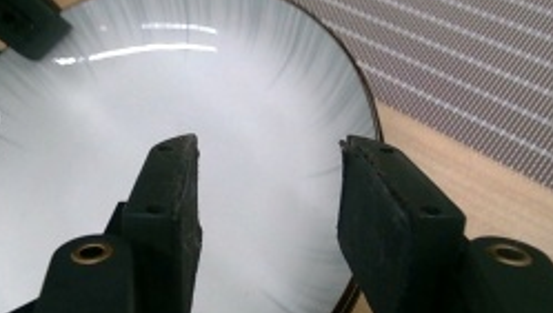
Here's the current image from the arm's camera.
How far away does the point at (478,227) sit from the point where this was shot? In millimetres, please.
181 mm, roughly.
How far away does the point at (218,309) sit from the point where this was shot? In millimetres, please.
171 mm, roughly.
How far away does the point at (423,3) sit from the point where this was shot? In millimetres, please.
234 mm, roughly.
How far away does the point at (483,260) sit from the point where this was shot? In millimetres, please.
70 mm, roughly.
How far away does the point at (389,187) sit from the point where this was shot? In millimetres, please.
84 mm, roughly.
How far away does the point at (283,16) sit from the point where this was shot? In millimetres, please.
188 mm, roughly.
